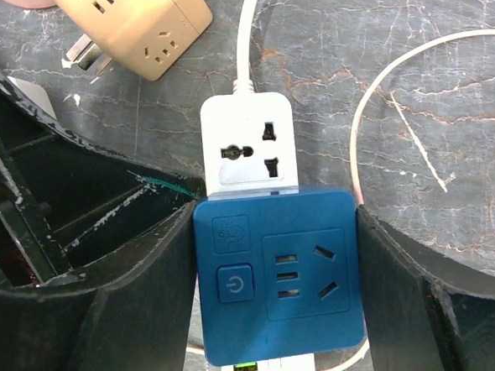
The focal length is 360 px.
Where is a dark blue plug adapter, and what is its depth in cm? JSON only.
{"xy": [275, 234], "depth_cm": 13.0}
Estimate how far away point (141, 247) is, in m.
0.099
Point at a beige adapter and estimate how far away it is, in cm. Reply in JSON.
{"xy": [137, 7], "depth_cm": 17.6}
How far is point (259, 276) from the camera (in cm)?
12.9
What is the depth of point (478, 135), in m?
0.216
